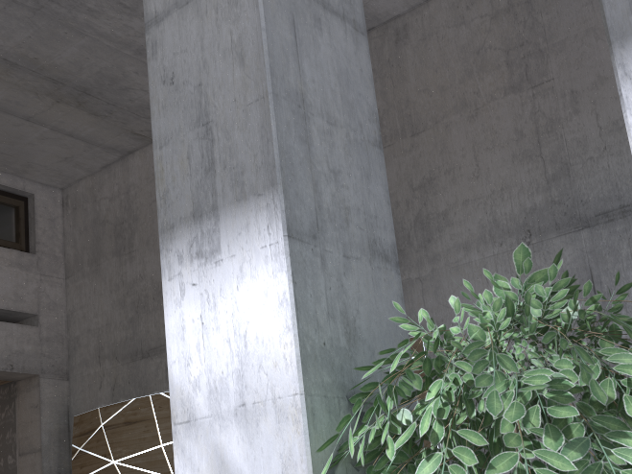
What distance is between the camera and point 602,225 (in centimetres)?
497

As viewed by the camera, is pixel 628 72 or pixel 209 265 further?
pixel 209 265

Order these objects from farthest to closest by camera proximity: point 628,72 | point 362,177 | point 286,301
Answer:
point 362,177, point 286,301, point 628,72

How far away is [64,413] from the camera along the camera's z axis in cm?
742

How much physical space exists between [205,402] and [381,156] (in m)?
0.87

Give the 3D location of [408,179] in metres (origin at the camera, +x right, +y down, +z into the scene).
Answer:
(0.62, -0.38, 5.83)

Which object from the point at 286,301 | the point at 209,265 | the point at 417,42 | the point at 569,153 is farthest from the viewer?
the point at 417,42

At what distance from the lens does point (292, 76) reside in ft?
6.91

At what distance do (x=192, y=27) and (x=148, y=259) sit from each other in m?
5.20

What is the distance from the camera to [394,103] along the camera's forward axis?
6.03m

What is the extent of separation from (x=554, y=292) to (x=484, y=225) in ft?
12.5

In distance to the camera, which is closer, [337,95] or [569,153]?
[337,95]

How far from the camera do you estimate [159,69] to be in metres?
2.27

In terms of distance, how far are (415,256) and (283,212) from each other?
383 centimetres

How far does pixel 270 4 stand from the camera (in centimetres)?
212

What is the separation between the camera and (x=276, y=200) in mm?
1926

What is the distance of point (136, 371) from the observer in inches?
278

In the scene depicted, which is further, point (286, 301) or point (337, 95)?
point (337, 95)

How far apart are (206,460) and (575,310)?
0.87 metres

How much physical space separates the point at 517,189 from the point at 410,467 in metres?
3.83

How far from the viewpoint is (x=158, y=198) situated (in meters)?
2.17

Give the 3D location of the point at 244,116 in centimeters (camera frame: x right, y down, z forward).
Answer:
(-17, -29, 204)

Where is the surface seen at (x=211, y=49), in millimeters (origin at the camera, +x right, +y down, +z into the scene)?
(-264, -468, 2161)
